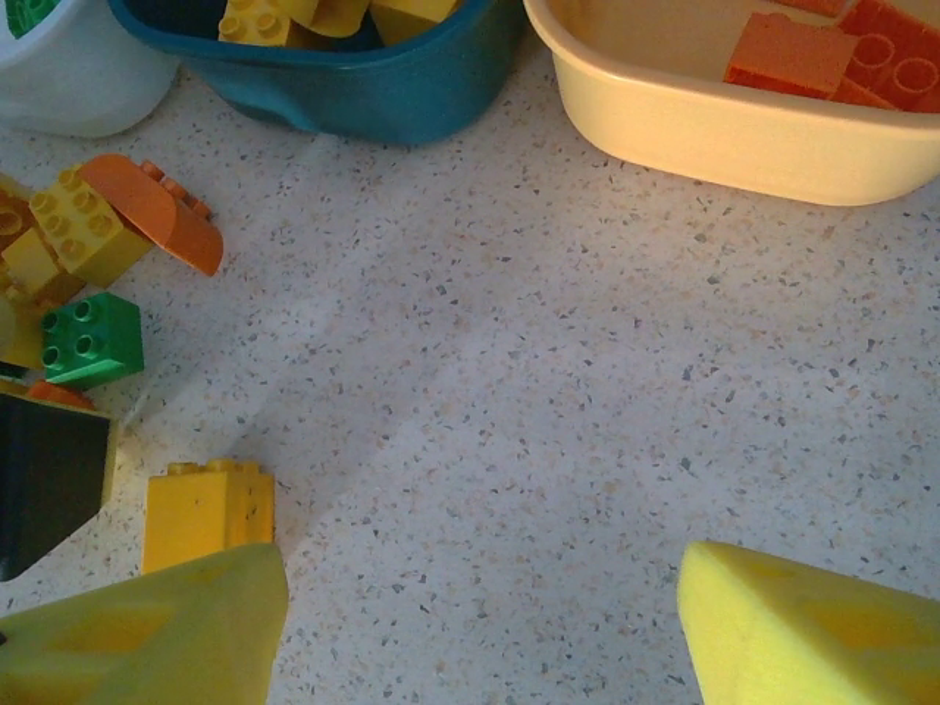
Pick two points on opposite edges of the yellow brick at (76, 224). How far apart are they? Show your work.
True size ≈ 4.8 cm
Edge pixels: (42, 191), (123, 270)
Size in pixels = √((123 - 42)² + (270 - 191)²) = 113 px
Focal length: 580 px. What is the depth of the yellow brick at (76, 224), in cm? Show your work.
Depth = focal length × true size / size in pixels = 580 × 4.8 / 113 = 24.6 cm
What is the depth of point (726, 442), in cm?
19.6
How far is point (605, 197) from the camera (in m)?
0.226
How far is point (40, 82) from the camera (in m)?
0.236
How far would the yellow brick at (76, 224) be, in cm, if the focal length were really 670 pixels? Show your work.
Depth = focal length × true size / size in pixels = 670 × 4.8 / 113 = 28.5 cm
